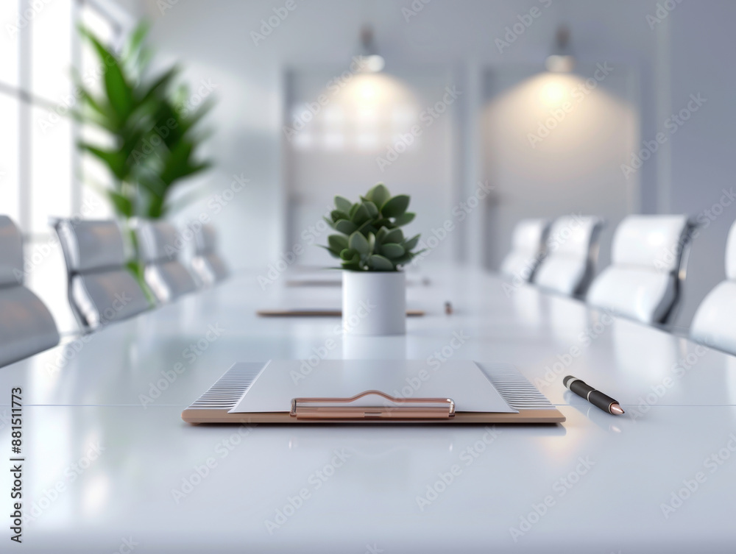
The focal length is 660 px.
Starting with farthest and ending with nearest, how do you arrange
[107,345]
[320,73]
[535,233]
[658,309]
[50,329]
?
[320,73] → [535,233] → [658,309] → [50,329] → [107,345]

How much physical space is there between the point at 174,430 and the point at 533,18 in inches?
235

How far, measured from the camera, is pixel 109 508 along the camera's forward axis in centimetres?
45

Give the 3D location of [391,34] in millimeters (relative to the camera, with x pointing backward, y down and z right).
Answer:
(-5844, -2141, 211)

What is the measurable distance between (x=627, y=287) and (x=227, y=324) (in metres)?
1.33

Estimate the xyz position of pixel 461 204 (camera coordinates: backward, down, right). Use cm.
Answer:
(-588, -64, 83)

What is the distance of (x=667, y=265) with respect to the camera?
6.29 ft

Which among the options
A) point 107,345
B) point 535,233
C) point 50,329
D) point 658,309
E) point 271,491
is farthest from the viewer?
point 535,233

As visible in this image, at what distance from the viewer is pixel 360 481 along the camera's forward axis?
50 cm

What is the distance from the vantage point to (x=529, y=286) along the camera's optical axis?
234 cm

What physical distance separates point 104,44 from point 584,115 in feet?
13.0

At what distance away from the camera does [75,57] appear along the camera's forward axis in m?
5.17

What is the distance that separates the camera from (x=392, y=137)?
5844mm

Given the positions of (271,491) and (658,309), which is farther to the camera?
(658,309)

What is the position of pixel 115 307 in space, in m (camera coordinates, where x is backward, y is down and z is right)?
(-2.01, 0.09, -0.77)

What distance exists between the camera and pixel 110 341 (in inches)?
45.6

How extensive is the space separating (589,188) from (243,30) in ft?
11.0

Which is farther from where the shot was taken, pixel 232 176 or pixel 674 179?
pixel 232 176

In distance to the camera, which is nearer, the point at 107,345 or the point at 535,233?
the point at 107,345

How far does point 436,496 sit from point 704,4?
4977 millimetres

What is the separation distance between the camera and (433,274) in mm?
2959

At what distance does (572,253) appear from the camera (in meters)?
2.87

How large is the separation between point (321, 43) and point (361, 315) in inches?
203
